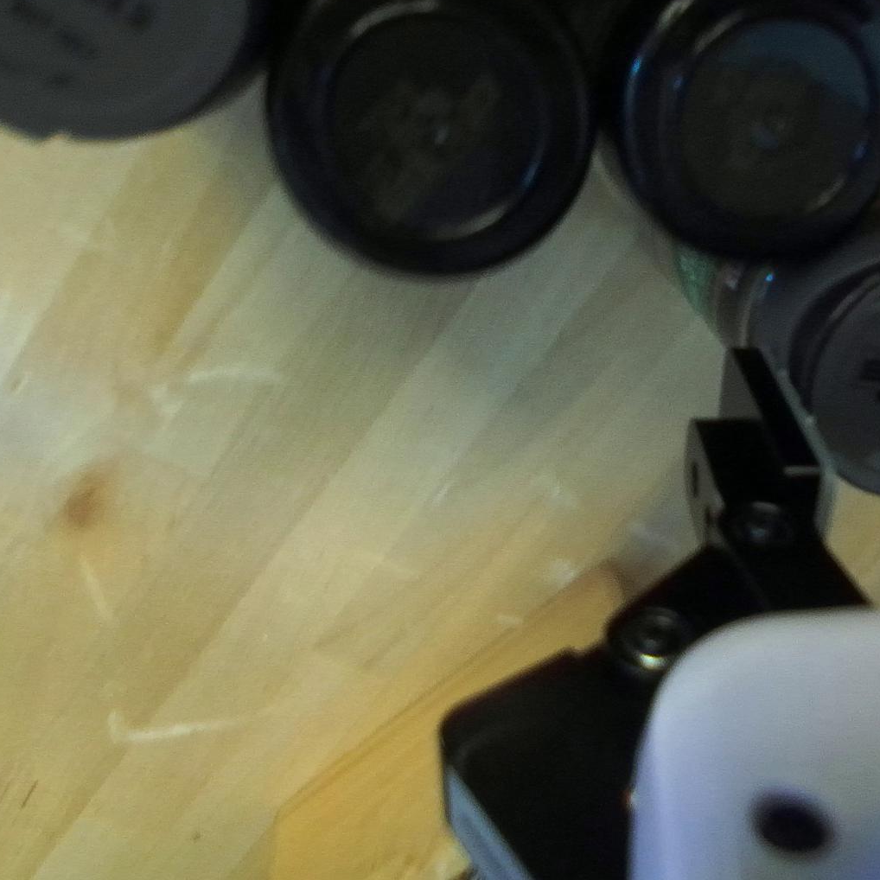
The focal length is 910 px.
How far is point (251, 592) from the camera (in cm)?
27.4
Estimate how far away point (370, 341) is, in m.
0.247
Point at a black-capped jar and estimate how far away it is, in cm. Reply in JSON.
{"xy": [427, 80], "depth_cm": 11.8}
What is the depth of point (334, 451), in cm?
25.9
